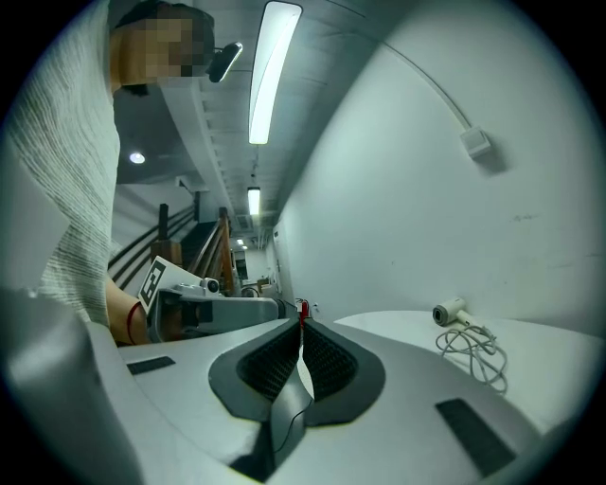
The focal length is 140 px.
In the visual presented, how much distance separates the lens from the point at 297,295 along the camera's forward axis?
2.42 m

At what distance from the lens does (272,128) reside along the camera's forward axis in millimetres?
1395

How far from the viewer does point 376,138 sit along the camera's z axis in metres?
0.64

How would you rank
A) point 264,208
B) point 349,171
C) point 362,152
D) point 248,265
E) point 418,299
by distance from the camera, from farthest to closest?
point 248,265, point 264,208, point 349,171, point 362,152, point 418,299

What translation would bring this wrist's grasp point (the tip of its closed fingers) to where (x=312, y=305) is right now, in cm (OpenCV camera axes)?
(13.2, 77.2, 170.1)

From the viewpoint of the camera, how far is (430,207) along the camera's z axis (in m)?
0.46

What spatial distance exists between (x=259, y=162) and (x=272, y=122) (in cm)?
71.1

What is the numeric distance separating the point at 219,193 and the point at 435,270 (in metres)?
2.77

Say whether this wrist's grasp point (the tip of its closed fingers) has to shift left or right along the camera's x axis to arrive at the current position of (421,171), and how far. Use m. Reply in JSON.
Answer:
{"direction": "right", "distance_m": 0.505}

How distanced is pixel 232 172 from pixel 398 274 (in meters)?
2.50

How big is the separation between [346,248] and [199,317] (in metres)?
1.05

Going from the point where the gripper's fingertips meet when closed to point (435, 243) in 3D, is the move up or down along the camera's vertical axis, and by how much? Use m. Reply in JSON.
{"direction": "up", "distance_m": 0.052}

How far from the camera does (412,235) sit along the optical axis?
1.827 feet

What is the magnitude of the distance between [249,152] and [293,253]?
66.82 inches

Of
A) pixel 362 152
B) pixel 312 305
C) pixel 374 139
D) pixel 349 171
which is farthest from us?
pixel 312 305

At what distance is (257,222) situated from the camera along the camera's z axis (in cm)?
364.7

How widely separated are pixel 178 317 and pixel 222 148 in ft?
6.92

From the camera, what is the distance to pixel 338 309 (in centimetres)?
123.4

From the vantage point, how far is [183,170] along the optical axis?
7.192ft

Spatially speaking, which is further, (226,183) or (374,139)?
(226,183)

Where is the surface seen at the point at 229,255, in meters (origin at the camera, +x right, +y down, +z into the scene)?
(-1.400, 0.220, 2.515)

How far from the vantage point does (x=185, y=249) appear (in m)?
2.89

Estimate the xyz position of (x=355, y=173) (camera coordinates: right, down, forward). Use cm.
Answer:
(34.3, -46.1, 85.4)

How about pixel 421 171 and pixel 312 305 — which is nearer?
pixel 421 171

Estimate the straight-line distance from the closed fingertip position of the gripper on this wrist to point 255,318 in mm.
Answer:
36

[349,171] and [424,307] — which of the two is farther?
[349,171]

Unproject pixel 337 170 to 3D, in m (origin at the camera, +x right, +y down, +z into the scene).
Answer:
(0.268, -0.573, 1.034)
